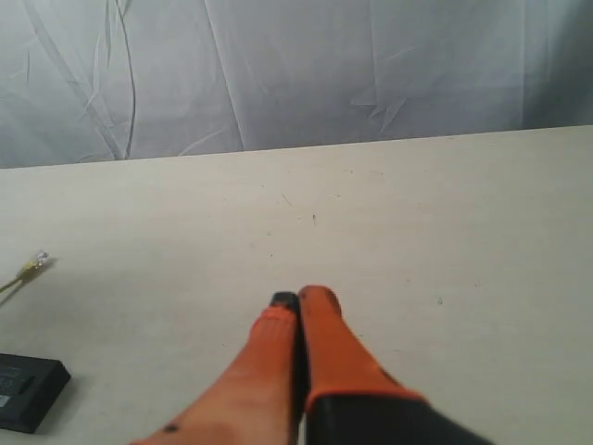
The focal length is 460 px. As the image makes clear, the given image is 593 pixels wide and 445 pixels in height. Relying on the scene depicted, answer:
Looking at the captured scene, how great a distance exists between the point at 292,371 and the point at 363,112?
711mm

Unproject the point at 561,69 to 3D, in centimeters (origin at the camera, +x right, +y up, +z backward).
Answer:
(38.9, 19.7, -67.7)

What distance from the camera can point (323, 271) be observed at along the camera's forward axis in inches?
18.25

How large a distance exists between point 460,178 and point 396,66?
240mm

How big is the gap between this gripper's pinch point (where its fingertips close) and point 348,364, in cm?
4.1

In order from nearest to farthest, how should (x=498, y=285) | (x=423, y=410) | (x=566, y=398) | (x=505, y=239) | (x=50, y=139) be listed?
(x=423, y=410)
(x=566, y=398)
(x=498, y=285)
(x=505, y=239)
(x=50, y=139)

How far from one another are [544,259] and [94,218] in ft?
1.737

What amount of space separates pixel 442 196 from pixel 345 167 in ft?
0.461

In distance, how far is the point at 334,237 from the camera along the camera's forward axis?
0.504m

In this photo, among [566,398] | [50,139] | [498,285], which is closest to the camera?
[566,398]

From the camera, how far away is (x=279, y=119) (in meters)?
0.792

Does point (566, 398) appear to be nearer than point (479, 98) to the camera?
Yes

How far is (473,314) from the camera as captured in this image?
0.394 m

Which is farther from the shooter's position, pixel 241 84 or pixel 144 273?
pixel 241 84

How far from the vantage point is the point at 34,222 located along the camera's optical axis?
62.3 cm

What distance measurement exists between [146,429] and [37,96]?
2.309 feet

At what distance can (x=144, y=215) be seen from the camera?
597mm

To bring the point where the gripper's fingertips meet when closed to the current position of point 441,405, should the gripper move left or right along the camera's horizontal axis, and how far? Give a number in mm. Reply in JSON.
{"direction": "right", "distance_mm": 104}

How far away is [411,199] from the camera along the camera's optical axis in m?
0.539

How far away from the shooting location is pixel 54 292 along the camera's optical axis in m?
0.498

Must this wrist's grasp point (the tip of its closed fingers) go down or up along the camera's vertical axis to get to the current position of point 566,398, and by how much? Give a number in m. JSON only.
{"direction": "down", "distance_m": 0.104}

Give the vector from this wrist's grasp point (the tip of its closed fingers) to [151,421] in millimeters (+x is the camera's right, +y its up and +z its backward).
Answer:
(-114, -135, -238)

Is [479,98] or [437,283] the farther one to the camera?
[479,98]

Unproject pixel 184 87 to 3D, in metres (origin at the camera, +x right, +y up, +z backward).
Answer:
(-0.190, 0.198, -0.783)

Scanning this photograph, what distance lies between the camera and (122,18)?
2.381 feet

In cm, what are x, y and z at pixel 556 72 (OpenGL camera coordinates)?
(38.4, 19.3, -68.1)

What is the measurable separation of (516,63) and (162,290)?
1.932ft
